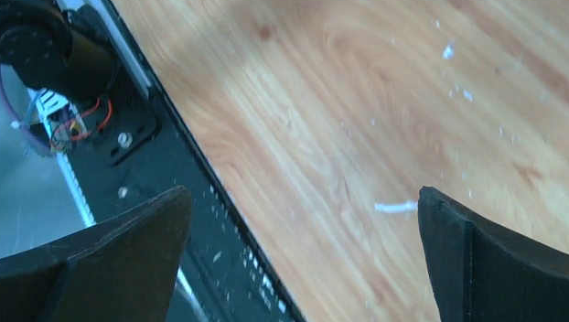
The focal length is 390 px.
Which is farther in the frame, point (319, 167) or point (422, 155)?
point (319, 167)

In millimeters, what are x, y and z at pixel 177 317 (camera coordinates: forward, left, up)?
(348, 90, -133)

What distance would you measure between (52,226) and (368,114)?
0.333 metres

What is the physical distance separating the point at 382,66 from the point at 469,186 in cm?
12.4

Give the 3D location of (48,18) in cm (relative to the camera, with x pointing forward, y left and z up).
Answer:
(32.3, 18.7, 11.3)

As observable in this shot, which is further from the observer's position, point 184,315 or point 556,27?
point 184,315

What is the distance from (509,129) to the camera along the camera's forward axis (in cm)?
28.7

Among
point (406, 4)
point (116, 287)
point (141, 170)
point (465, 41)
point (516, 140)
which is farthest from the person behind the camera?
point (141, 170)

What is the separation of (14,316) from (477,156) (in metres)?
0.296

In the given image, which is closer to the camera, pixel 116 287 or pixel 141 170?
pixel 116 287

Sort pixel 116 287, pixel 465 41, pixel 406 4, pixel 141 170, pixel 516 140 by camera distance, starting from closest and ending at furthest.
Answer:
pixel 116 287, pixel 516 140, pixel 465 41, pixel 406 4, pixel 141 170

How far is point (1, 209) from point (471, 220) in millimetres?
499

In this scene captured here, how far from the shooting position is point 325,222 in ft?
1.059

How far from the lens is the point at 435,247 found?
12.4 centimetres

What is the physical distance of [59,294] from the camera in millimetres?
80

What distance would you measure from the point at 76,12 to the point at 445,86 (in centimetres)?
42.4

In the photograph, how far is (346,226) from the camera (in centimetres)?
31.6

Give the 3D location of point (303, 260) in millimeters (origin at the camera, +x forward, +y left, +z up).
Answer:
(323, -16, -80)

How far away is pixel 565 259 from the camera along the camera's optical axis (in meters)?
0.077

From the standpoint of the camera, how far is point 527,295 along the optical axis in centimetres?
6.9

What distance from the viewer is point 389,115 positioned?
32.2 cm

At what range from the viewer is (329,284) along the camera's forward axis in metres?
0.311

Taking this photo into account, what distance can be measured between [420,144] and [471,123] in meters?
0.043
